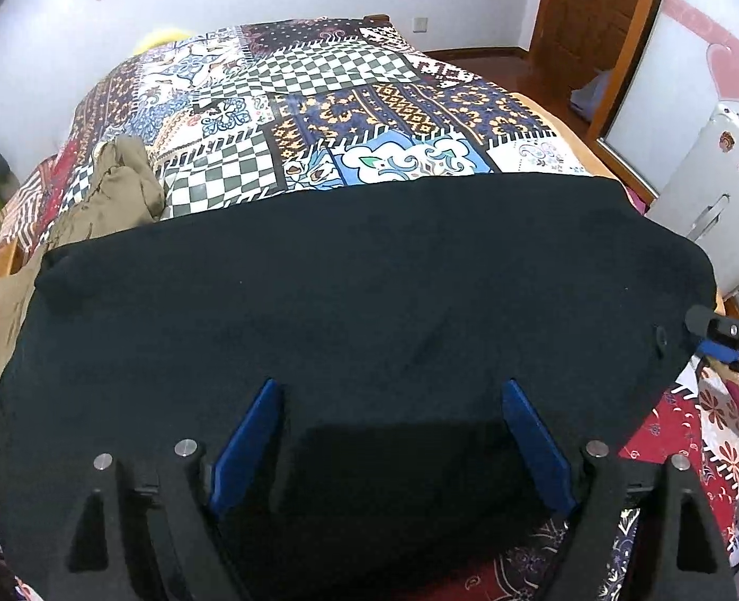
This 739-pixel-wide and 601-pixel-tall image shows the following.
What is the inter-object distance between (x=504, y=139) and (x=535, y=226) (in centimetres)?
13.0

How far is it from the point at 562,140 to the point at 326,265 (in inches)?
11.07

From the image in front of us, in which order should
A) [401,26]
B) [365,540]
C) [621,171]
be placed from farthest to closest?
[401,26] > [621,171] > [365,540]

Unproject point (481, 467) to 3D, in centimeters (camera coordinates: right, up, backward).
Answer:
(3.9, -5.9, -10.0)

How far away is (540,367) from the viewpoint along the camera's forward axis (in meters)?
0.121

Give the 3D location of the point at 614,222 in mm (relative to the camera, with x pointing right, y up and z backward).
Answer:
(175, 56, -181)

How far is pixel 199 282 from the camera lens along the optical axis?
0.141 meters

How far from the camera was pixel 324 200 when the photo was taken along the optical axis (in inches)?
6.85

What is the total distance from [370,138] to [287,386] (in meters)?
0.212

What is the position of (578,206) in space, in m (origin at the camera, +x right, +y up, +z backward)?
(0.149, 0.067, -0.191)

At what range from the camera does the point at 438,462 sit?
0.102 m

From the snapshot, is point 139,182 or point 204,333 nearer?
point 204,333

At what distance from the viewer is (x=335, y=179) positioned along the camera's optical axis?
8.58 inches

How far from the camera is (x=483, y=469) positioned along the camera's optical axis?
9.9 cm

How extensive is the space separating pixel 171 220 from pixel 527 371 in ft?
0.656

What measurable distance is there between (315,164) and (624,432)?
0.845 ft

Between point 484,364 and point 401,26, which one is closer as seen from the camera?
point 484,364

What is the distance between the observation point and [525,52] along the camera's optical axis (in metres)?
1.500

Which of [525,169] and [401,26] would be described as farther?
[401,26]

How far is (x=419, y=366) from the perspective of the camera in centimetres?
12.3

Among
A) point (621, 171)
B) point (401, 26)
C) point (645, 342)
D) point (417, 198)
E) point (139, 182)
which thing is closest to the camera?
point (645, 342)

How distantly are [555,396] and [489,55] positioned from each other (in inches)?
86.76

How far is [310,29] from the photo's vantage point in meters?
0.397
